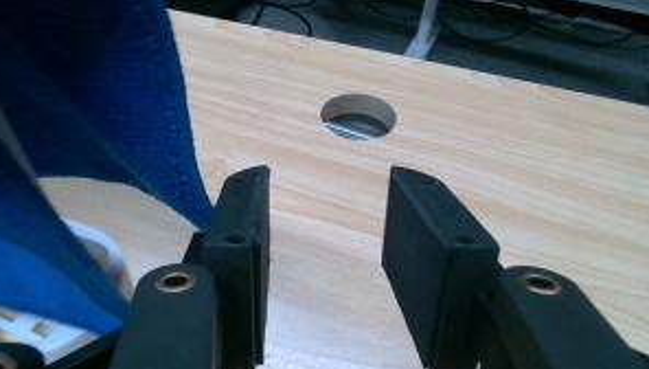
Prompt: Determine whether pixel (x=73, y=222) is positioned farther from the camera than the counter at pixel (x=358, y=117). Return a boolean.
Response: false

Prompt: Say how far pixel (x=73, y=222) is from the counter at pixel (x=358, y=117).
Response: about 19.6 centimetres

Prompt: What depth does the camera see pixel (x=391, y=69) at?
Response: about 36.1 centimetres

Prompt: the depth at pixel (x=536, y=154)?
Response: about 30.3 centimetres

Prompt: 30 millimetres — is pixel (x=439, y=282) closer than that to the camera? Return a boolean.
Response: false

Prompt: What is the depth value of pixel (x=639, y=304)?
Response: about 23.3 centimetres

